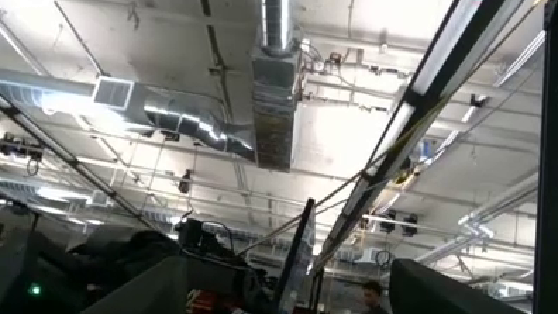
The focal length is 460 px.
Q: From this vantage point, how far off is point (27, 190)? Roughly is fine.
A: around 4.73 m
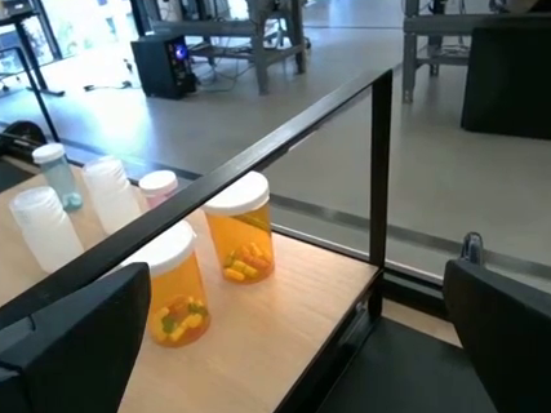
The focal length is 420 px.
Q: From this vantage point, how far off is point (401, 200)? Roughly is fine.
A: around 2.02 m
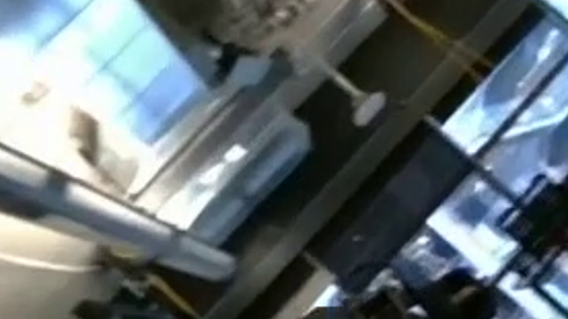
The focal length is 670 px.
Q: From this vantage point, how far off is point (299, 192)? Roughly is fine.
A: around 3.79 m
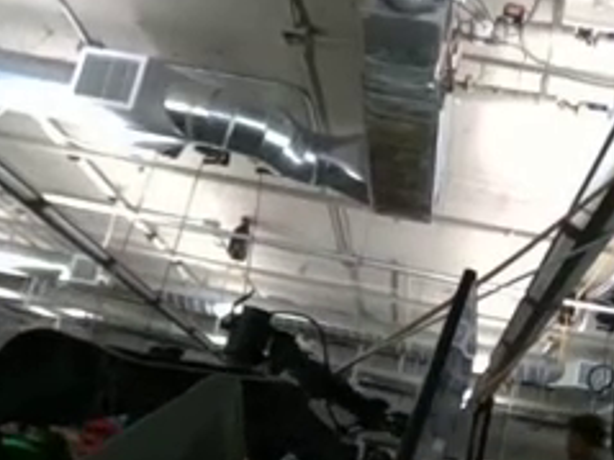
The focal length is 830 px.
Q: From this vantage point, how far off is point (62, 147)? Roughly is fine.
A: around 4.53 m
